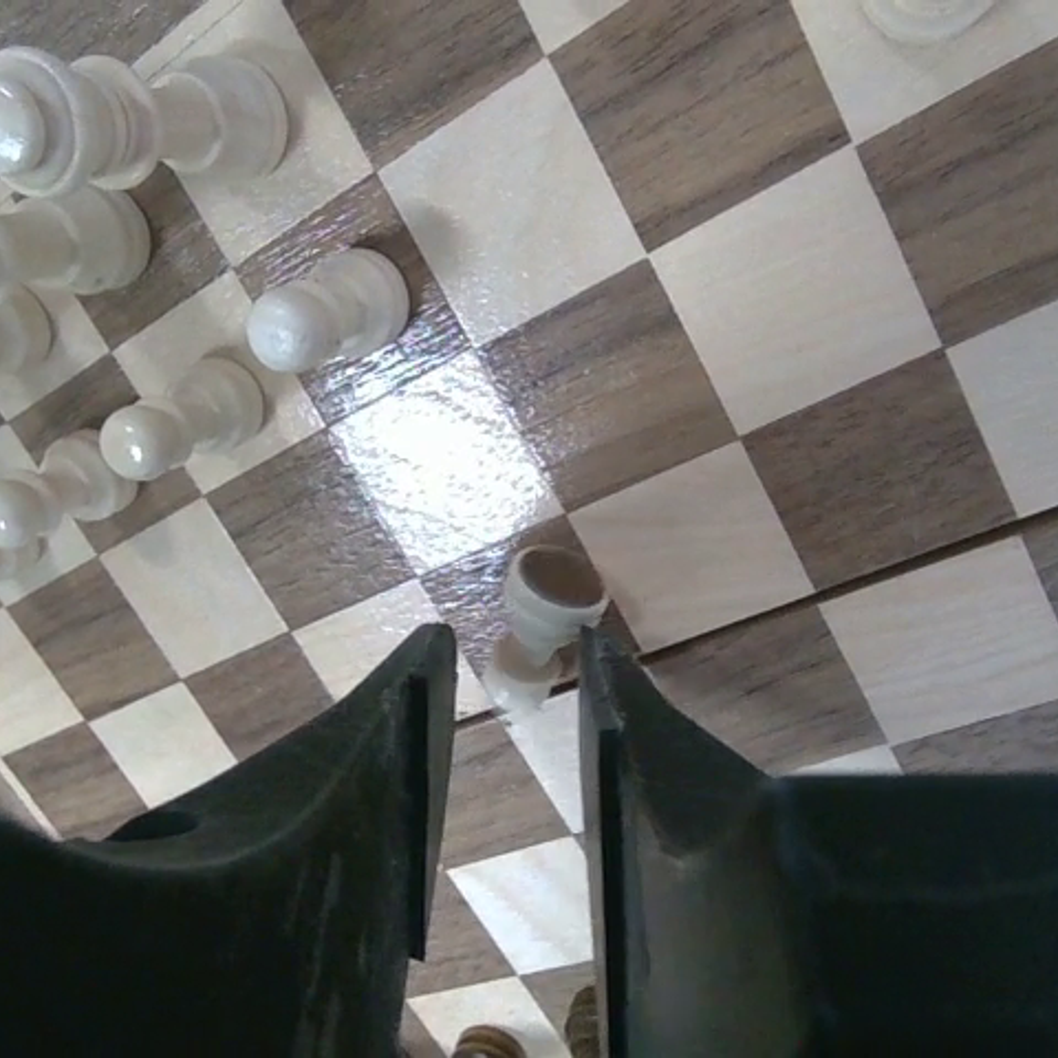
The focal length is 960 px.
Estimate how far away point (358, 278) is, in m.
0.140
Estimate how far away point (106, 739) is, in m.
0.206
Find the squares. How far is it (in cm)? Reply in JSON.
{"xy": [838, 287], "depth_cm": 13.1}
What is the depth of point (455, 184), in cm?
14.0
